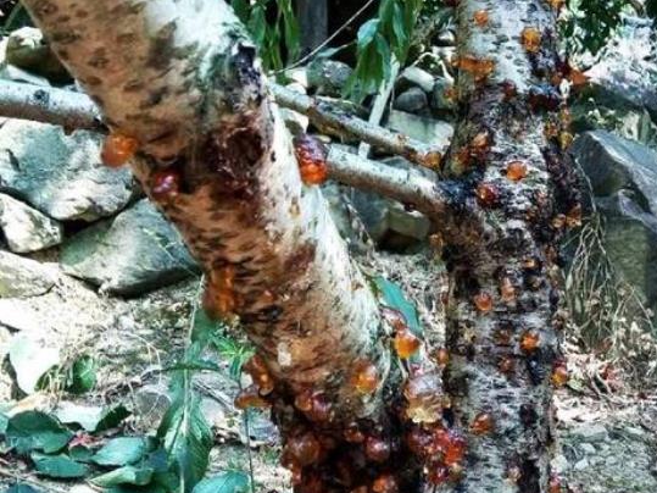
Range to the rock near (633, 232)? Roughly is fine. Say it as you would aloud.
=> ten feet
Find the real distance, not the image one, between the tree branch near (351, 126) and the rock near (633, 232). Roughly is fine. Say it as you would aloud.
=> six feet
